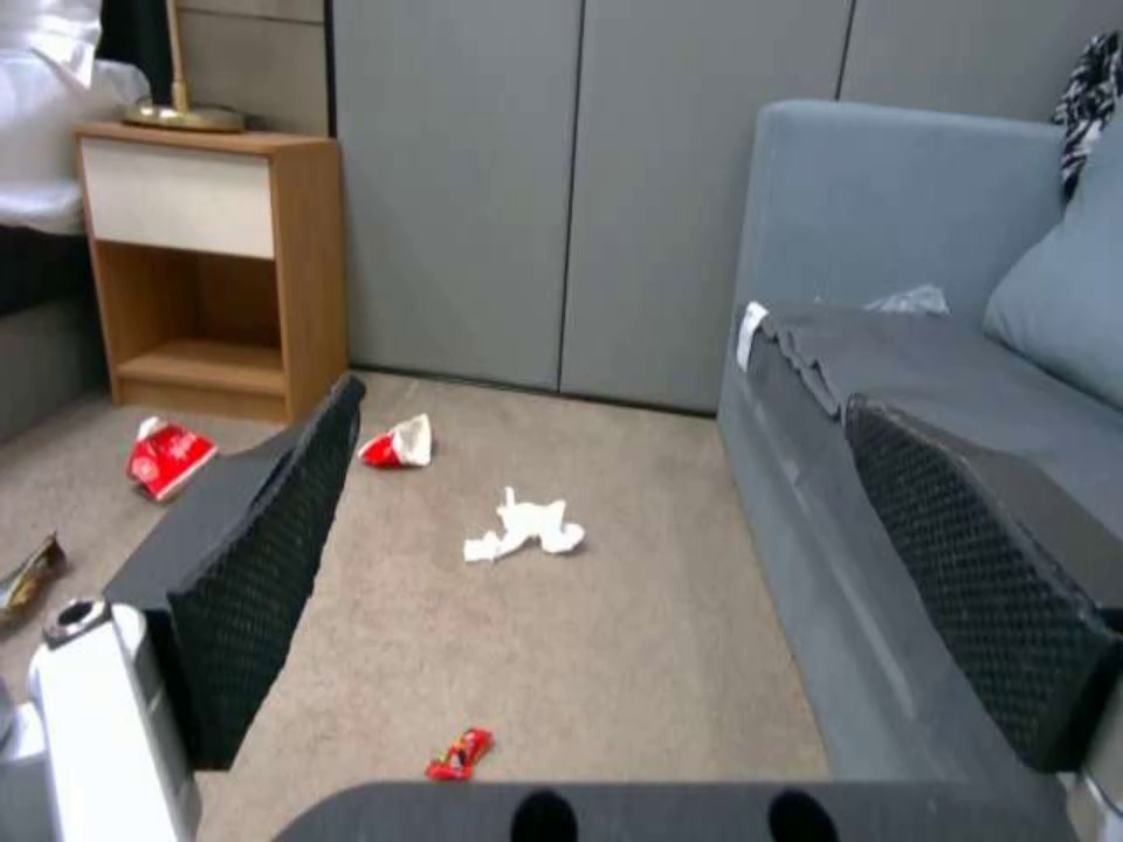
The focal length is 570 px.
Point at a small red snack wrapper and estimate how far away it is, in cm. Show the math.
Pixel: (170, 454)
Edges: (136, 481), (186, 431)
Size in the image = sqrt((186 - 136)^2 + (481 - 431)^2) = 71 px
True size ≈ 13.2 cm
Distance = focal length * true size / size in the image = 570 * 13.2 / 71 = 106.0 cm
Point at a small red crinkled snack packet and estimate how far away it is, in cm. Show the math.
Pixel: (404, 446)
Edges: (367, 443), (432, 439)
Size in the image = sqrt((432 - 367)^2 + (443 - 439)^2) = 65 px
True size ≈ 13.0 cm
Distance = focal length * true size / size in the image = 570 * 13.0 / 65 = 114.0 cm
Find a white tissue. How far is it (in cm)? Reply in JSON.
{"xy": [528, 522], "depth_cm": 99.6}
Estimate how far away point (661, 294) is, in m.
1.417
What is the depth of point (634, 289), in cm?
141.9
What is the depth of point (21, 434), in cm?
111.0
